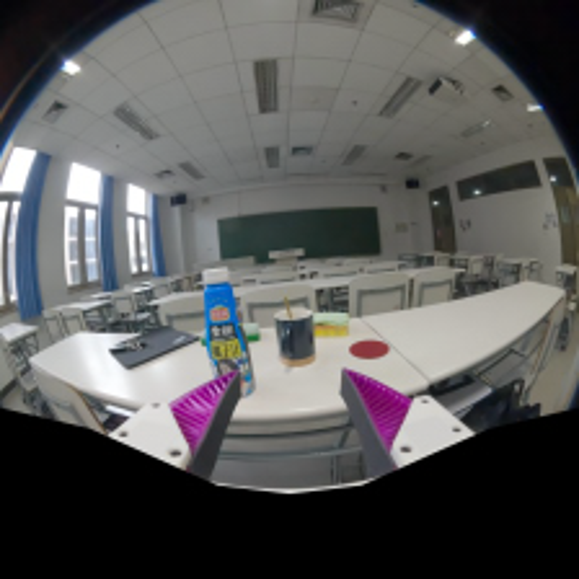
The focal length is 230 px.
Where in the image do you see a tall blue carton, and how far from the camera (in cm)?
(228, 337), 31.3 cm

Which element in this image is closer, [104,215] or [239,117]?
[239,117]

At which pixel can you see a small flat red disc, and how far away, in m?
[370, 347], 0.469 m

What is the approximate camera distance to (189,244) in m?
6.158

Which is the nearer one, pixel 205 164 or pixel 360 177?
pixel 205 164

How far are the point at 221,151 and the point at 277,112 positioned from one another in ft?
4.940

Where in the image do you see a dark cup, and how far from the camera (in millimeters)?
(295, 337), 420 millimeters

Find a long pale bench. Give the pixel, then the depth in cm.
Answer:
(479, 342), 36.9 cm

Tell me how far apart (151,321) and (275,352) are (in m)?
2.807

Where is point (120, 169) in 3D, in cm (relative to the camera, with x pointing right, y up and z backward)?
(-318.7, 223.9, -282.7)

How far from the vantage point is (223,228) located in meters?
6.116

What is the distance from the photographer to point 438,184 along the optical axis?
4830 millimetres

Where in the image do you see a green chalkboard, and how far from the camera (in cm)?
(298,233), 614.8 cm

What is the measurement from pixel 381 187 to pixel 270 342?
7.021m

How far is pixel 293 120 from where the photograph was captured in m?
2.769

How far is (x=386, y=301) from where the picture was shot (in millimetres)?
1362

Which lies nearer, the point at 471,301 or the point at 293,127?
the point at 471,301

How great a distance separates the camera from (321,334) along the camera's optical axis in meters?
0.584

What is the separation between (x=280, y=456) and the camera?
412 millimetres

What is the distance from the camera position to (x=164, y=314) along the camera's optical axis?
1.188 m

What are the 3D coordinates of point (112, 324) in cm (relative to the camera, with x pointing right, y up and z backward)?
(-241.6, -48.8, -233.0)

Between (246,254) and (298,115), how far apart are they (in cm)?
415.5
